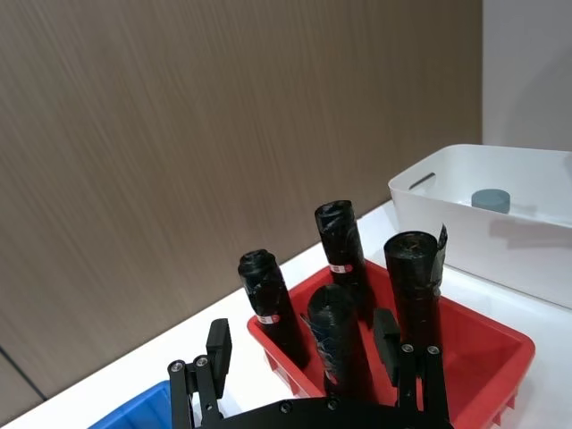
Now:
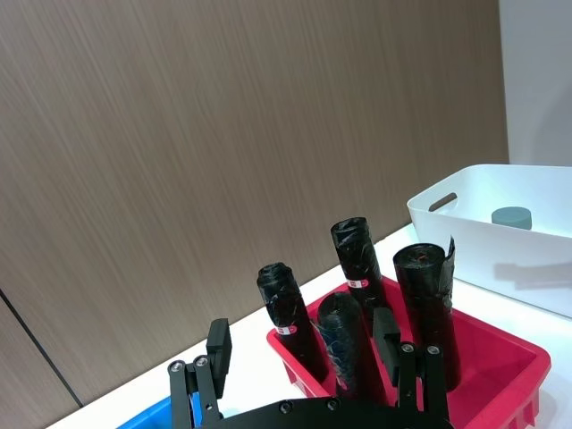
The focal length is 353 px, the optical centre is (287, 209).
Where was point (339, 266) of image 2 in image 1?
[319, 248]
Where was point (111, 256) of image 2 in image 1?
[73, 240]
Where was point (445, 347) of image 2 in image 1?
[432, 335]
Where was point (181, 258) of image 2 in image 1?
[152, 241]
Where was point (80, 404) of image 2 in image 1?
[44, 397]
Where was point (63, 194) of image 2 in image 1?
[13, 172]
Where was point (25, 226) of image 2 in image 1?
out of view
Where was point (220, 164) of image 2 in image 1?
[193, 139]
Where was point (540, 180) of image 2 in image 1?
[518, 163]
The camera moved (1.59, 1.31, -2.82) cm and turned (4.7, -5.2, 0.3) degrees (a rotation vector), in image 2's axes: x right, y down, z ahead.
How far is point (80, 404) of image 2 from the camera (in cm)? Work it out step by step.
In image 1: (44, 397)
Lens distortion: small
Corrected for the turn = (44, 397) rotated by (-4.7, 5.2, -0.3) degrees = (80, 425)
Parallax in y = 425 − 404 = 21 px
Pixels from centre = 425 − 209 = 216 px
Depth = (focal length × move down − pixels from centre × move ahead) ÷ parallax = (353 × 1.31 − 216 × (-2.82)) ÷ 21 = (462.43 − (-609.12)) ÷ 21 = 1071.55 ÷ 21 = 51.0 cm
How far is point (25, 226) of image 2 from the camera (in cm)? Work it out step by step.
In image 1: out of view, so can't triangulate
Depth ≈ 44.8 cm
